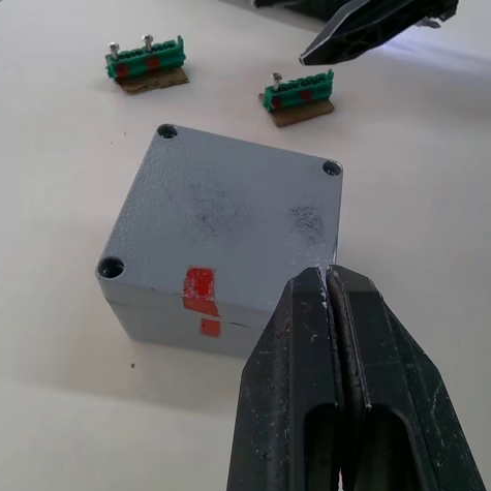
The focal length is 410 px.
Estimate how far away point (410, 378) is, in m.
0.064
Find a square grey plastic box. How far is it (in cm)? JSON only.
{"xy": [225, 216], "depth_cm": 14.1}
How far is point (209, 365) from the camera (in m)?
0.168
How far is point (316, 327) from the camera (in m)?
0.070
